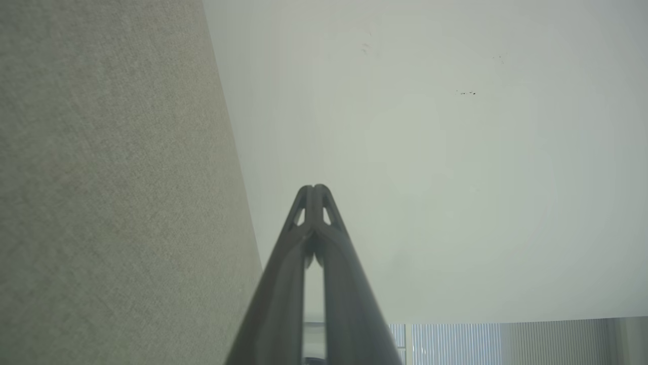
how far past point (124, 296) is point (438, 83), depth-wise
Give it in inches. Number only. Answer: 15.5
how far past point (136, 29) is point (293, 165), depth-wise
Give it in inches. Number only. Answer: 20.3
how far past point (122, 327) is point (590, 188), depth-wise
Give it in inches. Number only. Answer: 19.3
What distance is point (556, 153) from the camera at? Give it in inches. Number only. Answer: 25.2
